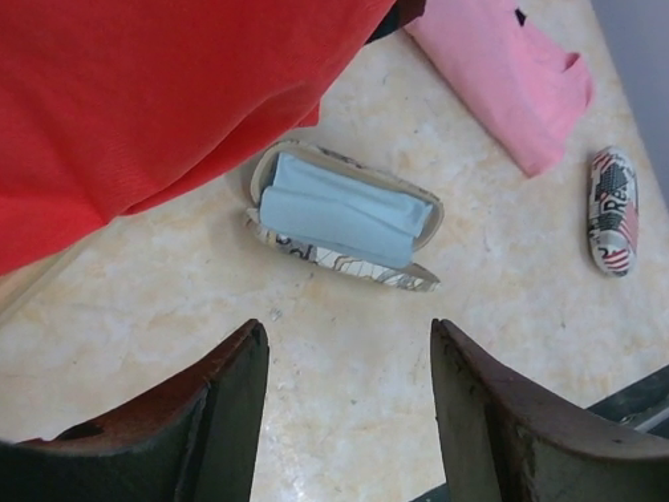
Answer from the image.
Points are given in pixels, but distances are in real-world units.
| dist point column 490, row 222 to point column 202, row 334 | 30.7 centimetres |
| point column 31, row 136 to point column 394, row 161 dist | 30.9 centimetres |
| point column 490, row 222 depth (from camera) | 51.6 centimetres |
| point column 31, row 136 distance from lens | 23.7 centimetres |
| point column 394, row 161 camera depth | 47.7 centimetres |
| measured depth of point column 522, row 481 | 6.9 centimetres |
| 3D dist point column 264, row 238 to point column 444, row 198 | 21.6 centimetres |
